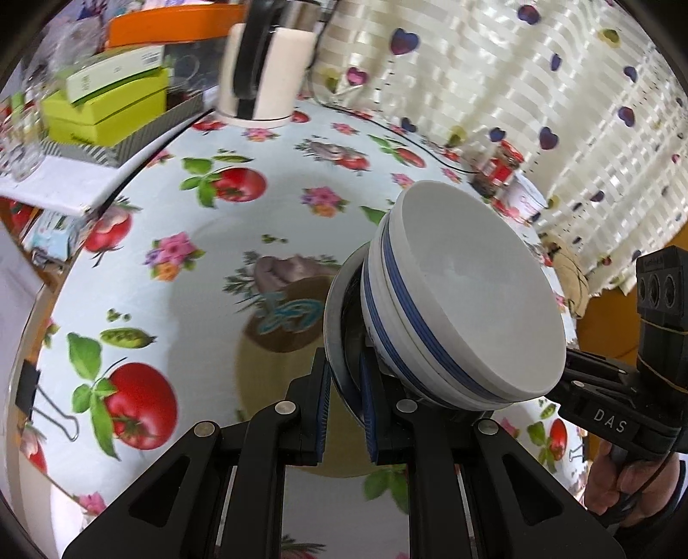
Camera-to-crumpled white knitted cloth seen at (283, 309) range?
No crumpled white knitted cloth in view

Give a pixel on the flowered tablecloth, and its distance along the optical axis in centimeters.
(181, 267), 20.4 centimeters

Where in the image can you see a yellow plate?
(268, 373)

